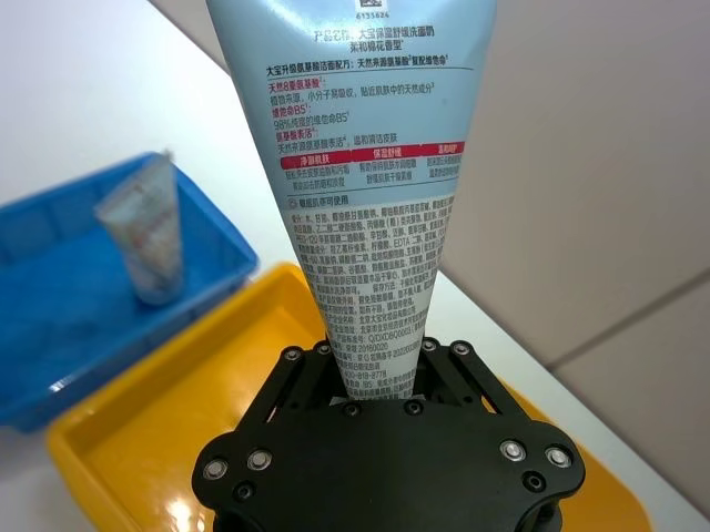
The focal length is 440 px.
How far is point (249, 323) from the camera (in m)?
0.429
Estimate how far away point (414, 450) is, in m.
0.109
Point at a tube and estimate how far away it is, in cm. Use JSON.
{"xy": [139, 213], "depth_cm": 29.9}
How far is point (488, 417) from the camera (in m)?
0.117
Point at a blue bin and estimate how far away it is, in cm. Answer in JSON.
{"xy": [78, 326], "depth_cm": 39.9}
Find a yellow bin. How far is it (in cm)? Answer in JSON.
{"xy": [124, 448], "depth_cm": 35.6}
